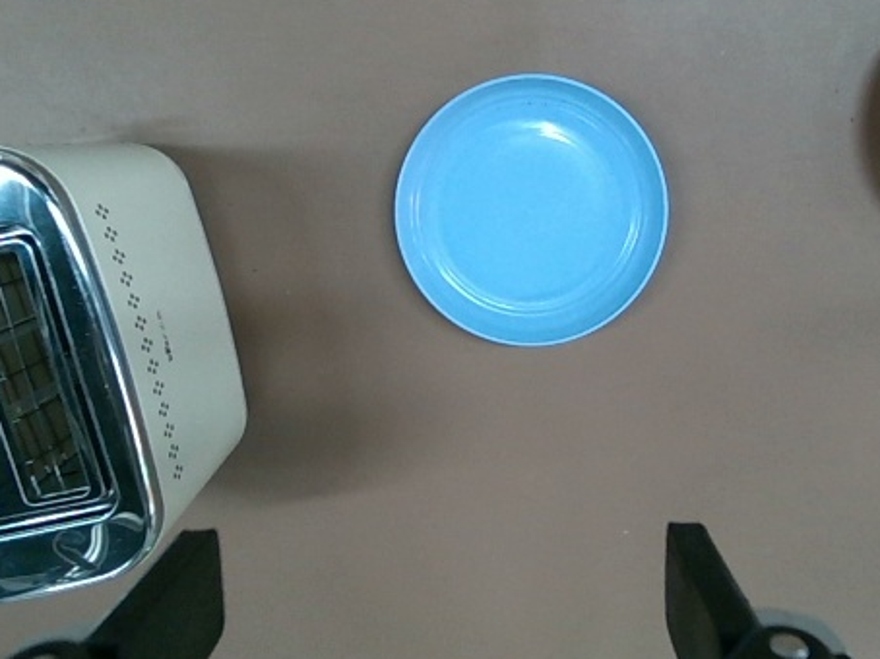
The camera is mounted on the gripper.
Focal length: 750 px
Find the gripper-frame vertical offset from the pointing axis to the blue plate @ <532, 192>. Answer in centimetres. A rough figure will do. 8 centimetres up
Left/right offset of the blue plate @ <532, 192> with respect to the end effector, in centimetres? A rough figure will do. 4 centimetres to the right
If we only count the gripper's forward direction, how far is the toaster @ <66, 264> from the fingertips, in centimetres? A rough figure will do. About 23 centimetres
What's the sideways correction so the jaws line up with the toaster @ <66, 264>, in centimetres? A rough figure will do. 21 centimetres to the left
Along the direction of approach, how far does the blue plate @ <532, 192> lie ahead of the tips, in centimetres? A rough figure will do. About 40 centimetres
